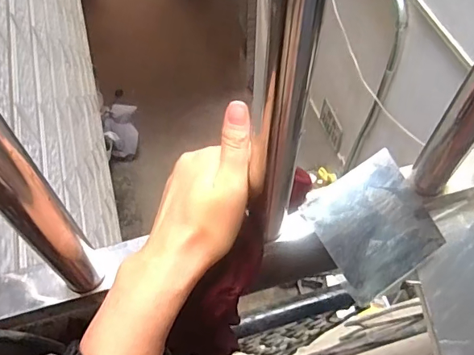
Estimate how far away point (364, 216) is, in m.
0.395
